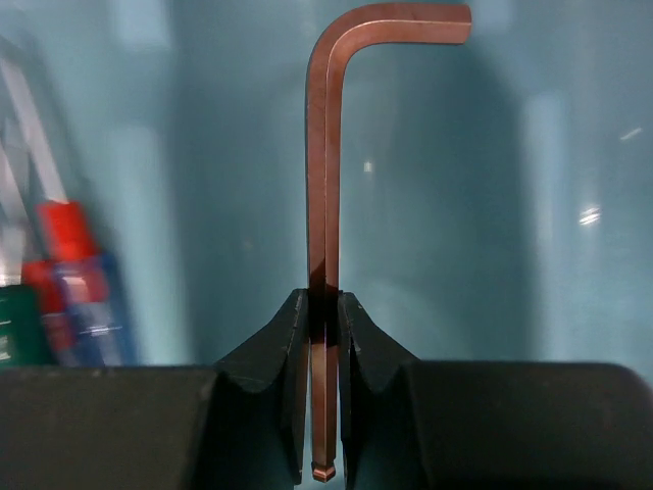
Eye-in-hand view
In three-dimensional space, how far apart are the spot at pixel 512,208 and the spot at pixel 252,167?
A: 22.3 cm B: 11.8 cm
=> B
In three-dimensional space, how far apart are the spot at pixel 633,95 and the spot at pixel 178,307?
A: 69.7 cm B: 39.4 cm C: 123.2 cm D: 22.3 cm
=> D
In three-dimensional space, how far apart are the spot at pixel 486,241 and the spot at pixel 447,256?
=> 2.0 cm
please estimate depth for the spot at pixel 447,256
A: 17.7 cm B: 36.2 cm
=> A
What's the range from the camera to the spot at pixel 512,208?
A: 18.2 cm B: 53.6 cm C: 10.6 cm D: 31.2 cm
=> A
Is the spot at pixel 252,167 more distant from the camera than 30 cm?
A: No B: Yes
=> A
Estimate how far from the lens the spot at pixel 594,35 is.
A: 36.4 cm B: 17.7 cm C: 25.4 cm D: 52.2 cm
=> B
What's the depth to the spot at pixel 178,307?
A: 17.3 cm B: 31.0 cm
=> A
